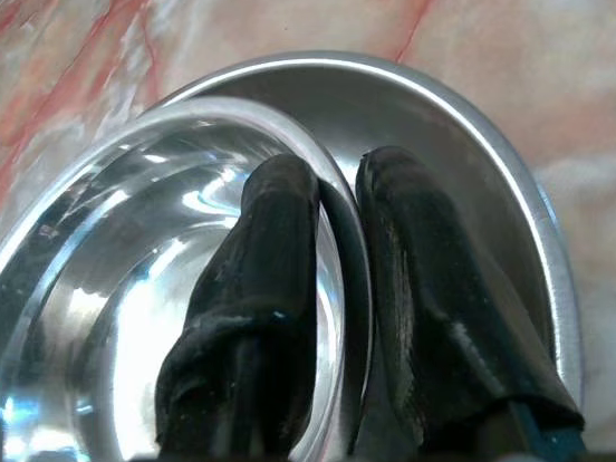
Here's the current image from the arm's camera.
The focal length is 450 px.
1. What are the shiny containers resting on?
A marble-patterned surface
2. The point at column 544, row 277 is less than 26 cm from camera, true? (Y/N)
Y
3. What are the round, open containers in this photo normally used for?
They are normally used for holding or mixing food.
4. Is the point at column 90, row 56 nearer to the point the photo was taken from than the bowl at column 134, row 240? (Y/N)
N
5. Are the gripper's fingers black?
Yes, they are black.
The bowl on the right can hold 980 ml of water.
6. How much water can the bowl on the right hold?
980 ml
